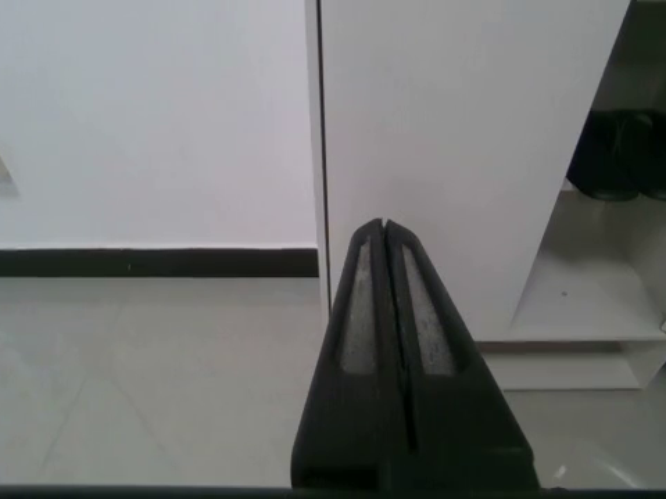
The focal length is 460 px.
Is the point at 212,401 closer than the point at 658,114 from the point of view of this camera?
No

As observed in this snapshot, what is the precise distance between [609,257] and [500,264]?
0.291m

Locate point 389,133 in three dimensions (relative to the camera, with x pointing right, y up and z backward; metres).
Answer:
(0.046, 0.095, -0.371)

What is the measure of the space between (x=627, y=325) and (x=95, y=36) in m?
0.764

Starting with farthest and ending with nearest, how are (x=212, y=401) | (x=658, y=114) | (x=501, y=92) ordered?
1. (x=212, y=401)
2. (x=658, y=114)
3. (x=501, y=92)

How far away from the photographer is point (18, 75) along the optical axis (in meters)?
0.589

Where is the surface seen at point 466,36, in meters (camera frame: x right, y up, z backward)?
(0.097, 0.154, -0.323)

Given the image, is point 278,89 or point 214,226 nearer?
point 278,89

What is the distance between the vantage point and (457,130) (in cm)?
36.9

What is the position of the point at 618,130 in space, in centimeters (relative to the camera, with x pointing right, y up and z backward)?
(32.0, 13.4, -49.4)

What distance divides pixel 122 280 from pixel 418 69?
63.9cm

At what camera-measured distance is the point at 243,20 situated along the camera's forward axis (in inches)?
21.38

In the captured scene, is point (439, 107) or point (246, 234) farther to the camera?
point (246, 234)

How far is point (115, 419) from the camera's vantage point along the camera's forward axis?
61.4 cm

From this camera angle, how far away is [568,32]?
1.051 feet

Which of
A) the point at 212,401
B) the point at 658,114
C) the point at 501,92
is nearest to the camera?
the point at 501,92

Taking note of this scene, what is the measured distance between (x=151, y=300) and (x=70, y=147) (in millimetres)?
261

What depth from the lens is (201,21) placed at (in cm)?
54.6

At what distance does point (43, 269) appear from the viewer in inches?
30.28

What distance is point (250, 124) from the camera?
24.45 inches

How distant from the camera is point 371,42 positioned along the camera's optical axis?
0.326m

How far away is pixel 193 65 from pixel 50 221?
1.191 feet

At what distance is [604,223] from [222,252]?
0.610 metres
